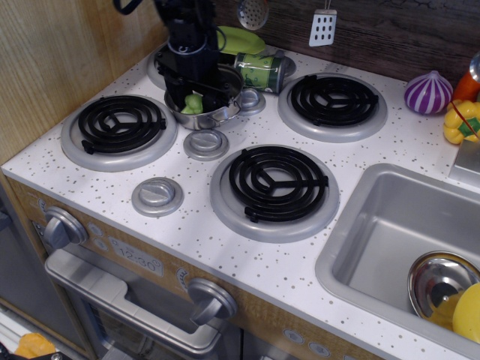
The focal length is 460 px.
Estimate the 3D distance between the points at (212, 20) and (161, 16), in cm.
5.3
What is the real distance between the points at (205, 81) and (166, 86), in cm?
6.2
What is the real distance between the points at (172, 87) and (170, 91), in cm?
1.1
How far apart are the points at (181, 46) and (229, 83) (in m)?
0.07
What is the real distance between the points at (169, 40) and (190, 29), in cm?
3.6
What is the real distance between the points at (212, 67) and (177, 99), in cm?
6.9
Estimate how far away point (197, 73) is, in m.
0.50
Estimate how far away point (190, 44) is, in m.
0.46
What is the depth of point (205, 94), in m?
0.51
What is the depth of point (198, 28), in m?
0.45
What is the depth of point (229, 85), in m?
0.50
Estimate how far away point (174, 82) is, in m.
0.53
